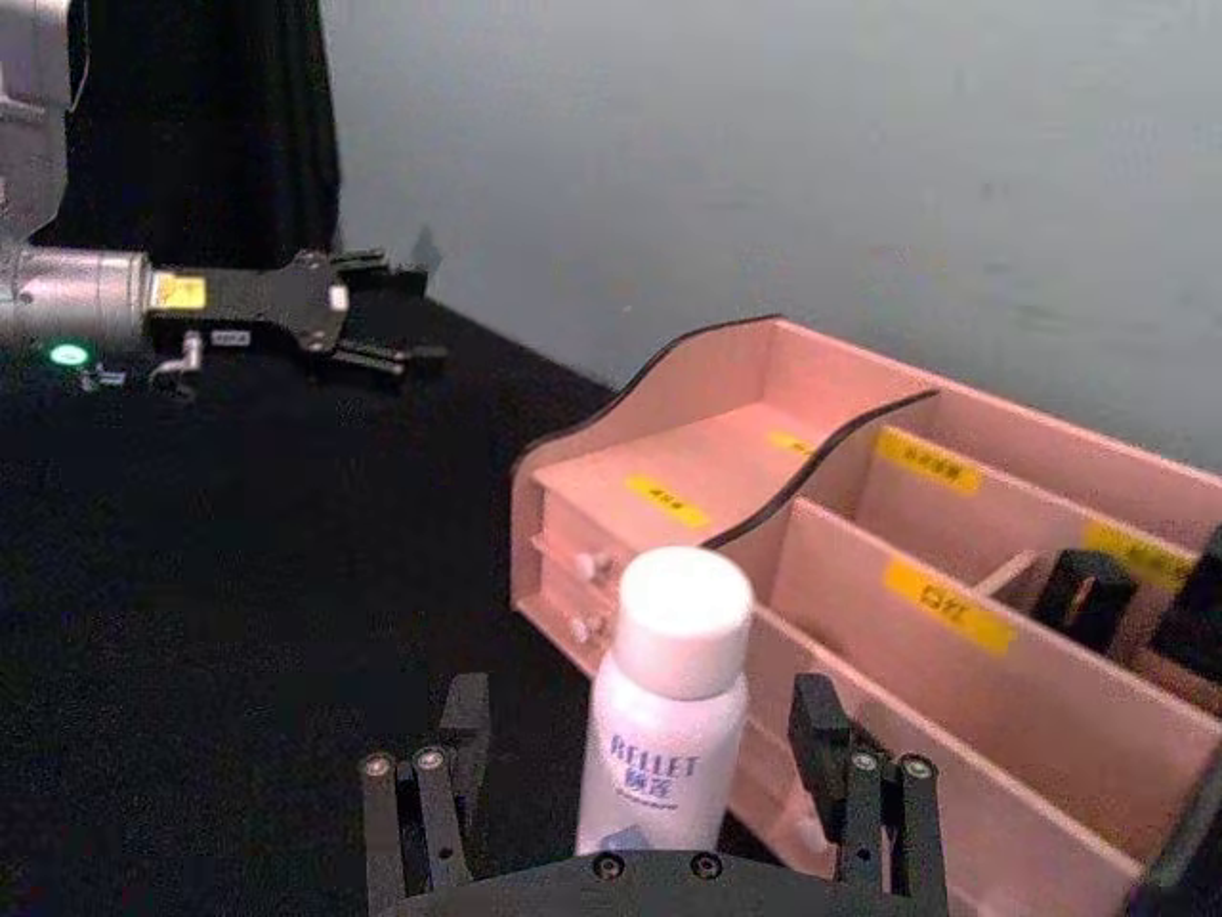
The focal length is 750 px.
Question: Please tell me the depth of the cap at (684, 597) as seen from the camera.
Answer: around 7.7 in

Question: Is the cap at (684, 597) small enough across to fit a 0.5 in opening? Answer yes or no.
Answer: no

